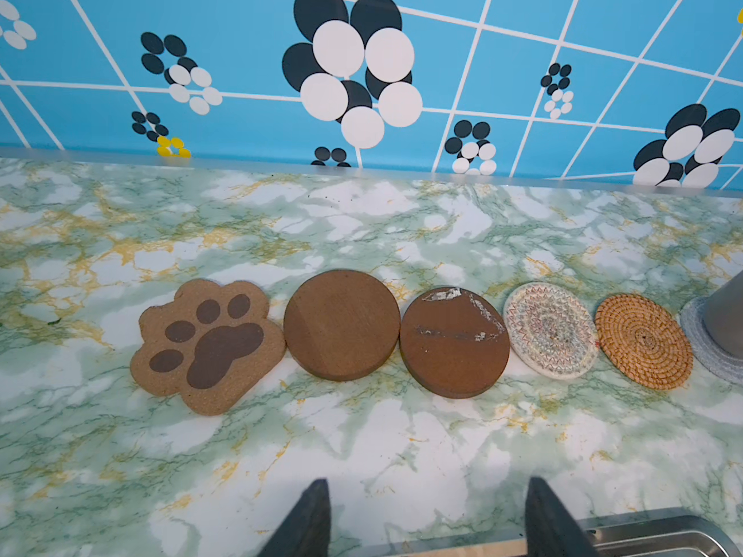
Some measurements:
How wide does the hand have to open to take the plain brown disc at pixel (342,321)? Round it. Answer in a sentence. The physical width of the plain brown disc at pixel (342,321) comes out to 4 inches.
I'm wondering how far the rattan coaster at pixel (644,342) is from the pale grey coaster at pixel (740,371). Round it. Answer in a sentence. As the crow flies, the pale grey coaster at pixel (740,371) to the rattan coaster at pixel (644,342) is 4 inches.
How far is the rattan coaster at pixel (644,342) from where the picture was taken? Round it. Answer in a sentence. The rattan coaster at pixel (644,342) lies at roughly 16 inches from the camera.
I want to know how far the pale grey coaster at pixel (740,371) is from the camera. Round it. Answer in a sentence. In this image, the depth of the pale grey coaster at pixel (740,371) is roughly 16 inches.
